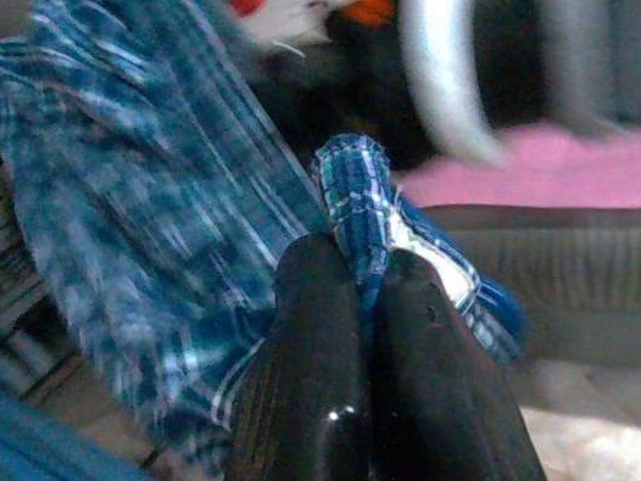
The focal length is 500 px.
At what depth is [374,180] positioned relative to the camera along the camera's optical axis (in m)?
0.085

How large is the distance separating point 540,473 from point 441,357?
0.017m

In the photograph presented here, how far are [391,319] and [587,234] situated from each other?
2.549 ft

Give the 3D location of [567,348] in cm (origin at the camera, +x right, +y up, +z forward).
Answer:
(44.9, -19.8, 89.5)

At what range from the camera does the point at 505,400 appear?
2.37 inches

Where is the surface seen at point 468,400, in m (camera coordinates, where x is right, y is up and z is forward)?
(0.017, -0.018, 0.056)

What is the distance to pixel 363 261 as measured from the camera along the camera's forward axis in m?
0.075

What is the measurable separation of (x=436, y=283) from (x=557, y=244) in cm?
77.0

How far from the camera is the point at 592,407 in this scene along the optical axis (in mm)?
891

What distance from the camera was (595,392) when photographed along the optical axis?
91.1cm

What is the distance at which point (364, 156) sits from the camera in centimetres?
8.8

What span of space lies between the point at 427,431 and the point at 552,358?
100.2 centimetres

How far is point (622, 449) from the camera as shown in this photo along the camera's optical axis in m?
0.821

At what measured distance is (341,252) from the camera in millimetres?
79

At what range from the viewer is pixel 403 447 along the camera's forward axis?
5.7cm

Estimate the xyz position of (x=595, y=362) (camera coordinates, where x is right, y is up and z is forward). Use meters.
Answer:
(0.502, -0.223, 0.897)
